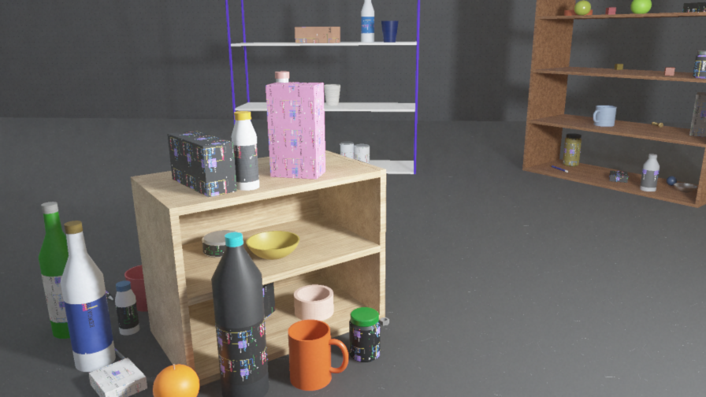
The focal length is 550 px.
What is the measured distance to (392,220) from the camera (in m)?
1.963

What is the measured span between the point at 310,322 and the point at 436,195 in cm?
126.1

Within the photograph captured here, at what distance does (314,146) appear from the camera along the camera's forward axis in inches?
43.20

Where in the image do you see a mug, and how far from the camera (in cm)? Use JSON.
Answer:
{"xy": [312, 354], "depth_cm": 101.8}

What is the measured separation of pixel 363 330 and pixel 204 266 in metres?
0.349

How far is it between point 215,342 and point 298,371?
240 millimetres

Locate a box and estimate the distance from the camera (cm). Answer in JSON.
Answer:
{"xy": [118, 380], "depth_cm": 103.2}

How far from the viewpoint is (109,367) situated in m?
1.071

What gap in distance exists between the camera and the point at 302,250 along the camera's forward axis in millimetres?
1213

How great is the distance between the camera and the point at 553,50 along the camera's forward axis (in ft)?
8.387

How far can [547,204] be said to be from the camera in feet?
6.959

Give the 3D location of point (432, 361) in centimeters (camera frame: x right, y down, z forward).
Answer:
(16.3, 33.2, 112.8)

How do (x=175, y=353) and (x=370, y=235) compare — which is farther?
(x=370, y=235)

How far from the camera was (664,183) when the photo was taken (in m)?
2.352

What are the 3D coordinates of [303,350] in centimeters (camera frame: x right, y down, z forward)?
(-9.0, 27.8, 101.5)

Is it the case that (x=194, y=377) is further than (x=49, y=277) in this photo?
No

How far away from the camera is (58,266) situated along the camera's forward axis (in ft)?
3.862

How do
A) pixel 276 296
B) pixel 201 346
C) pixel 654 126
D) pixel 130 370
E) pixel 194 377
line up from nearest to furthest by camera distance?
pixel 194 377 → pixel 130 370 → pixel 201 346 → pixel 276 296 → pixel 654 126

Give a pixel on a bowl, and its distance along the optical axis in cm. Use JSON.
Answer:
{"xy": [273, 243], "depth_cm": 122.1}

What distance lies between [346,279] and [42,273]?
67.8 centimetres

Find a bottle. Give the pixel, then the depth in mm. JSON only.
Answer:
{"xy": [245, 152], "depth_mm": 1025}
